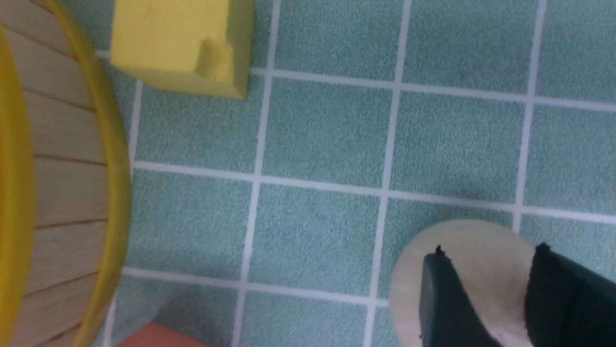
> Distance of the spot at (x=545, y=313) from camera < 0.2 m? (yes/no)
Yes.
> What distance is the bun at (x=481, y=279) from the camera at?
~0.126 m.
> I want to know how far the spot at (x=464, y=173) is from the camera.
~0.156 m.
